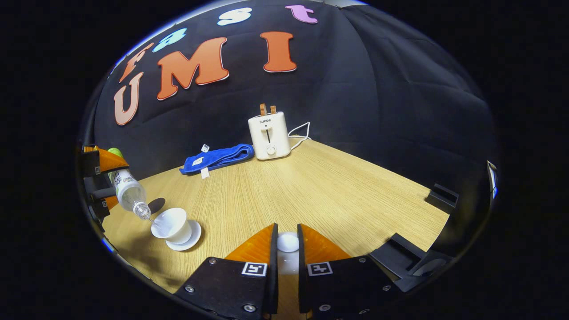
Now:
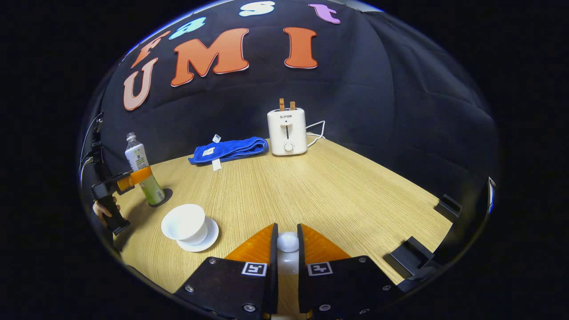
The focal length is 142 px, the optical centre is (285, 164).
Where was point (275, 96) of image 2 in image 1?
[257, 102]
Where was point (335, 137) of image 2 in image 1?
[321, 137]
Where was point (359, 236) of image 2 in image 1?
[337, 234]
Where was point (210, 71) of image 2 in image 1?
[193, 82]
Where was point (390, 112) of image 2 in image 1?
[374, 107]
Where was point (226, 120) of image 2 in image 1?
[213, 130]
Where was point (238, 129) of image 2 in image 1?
[224, 137]
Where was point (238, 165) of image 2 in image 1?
[225, 172]
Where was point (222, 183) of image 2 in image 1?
[209, 190]
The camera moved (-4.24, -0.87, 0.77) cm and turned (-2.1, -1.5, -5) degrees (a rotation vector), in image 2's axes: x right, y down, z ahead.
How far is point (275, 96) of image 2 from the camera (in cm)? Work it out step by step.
Match in image 1: (257, 102)
Lens distortion: too large to triangulate
Depth by eye ≈ 65.0 cm
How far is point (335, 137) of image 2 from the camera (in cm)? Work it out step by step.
Match in image 1: (321, 137)
Lens distortion: small
With the camera's turn undone = (321, 137) rotated by (2.1, 1.5, 5) degrees = (328, 135)
Parallax in x = 328 − 335 = -7 px, too small to triangulate
Depth by eye ≈ 82.8 cm
